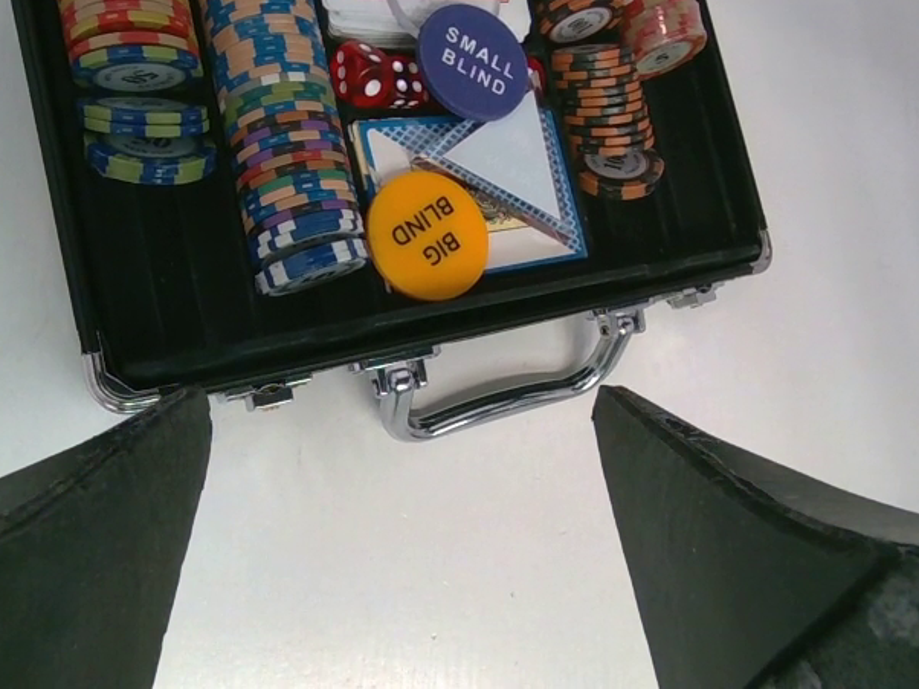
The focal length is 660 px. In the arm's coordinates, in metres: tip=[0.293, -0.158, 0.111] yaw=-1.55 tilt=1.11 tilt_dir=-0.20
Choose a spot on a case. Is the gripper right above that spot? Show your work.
Case: at (179, 326)
Going straight down, the gripper lands at: (289, 421)
Offset right in the image: about -0.042 m
Offset up in the image: about 0.031 m
Image right, in the arm's axes = (cos(yaw), sin(yaw)) = (cos(-1.55), sin(-1.55)) = (0.021, -1.000)
Image up, in the arm's axes = (-sin(yaw), cos(yaw)) = (1.000, 0.021)
Move = offset right * image right + offset up * image up = -0.042 * (0.021, -1.000) + 0.031 * (1.000, 0.021) = (0.030, 0.043) m
Target = tip + move = (0.293, -0.158) + (0.030, 0.043) = (0.323, -0.115) m
Distance to move = sqrt(0.030^2 + 0.043^2) = 0.052 m
Lined up (within 0.02 m)? 0.052 >= 0.02, so no
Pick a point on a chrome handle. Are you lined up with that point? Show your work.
Chrome handle: at (399, 376)
Going straight down, the gripper lands at: (289, 421)
Offset right in the image: about 0.031 m
Offset up in the image: about 0.015 m
Image right, in the arm's axes = (cos(yaw), sin(yaw)) = (cos(-1.55), sin(-1.55)) = (0.021, -1.000)
Image up, in the arm's axes = (-sin(yaw), cos(yaw)) = (1.000, 0.021)
Move = offset right * image right + offset up * image up = 0.031 * (0.021, -1.000) + 0.015 * (1.000, 0.021) = (0.016, -0.031) m
Target = tip + move = (0.293, -0.158) + (0.016, -0.031) = (0.309, -0.189) m
Distance to move = sqrt(0.016^2 + (-0.031)^2) = 0.035 m
Lined up (within 0.02 m)? 0.035 >= 0.02, so no
